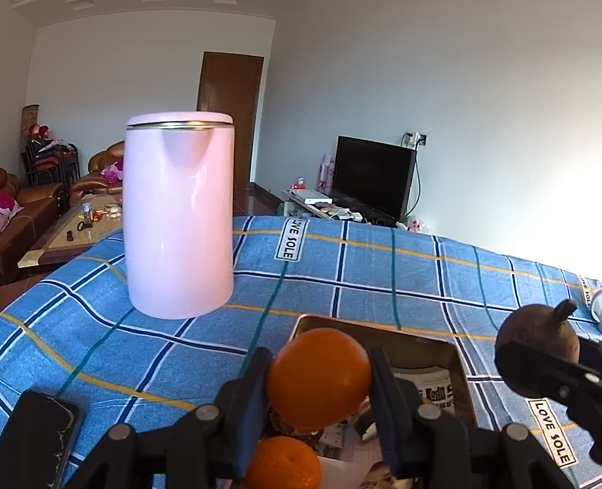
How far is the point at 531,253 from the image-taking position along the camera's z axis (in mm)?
1096

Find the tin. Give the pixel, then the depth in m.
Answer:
(455,371), 0.219 m

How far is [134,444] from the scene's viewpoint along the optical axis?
0.190 feet

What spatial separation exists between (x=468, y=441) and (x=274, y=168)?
3.91 metres

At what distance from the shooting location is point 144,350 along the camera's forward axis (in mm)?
245

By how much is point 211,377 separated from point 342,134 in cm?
246.1

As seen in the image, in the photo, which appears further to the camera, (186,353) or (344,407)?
(186,353)

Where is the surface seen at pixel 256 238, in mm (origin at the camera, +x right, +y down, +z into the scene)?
(-67, -10, 454)

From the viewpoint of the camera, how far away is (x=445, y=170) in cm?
153.3

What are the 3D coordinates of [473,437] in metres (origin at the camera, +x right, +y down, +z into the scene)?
(0.048, 0.053, 0.060)

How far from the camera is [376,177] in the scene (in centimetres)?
182.8

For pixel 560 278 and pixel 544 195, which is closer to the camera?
pixel 560 278

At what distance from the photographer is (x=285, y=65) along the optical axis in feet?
11.08

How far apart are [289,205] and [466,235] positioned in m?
1.51

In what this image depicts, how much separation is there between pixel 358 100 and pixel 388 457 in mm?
2488

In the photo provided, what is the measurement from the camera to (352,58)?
7.224 ft

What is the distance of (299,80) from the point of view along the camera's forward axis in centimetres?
309.1

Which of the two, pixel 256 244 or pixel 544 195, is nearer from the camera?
pixel 256 244
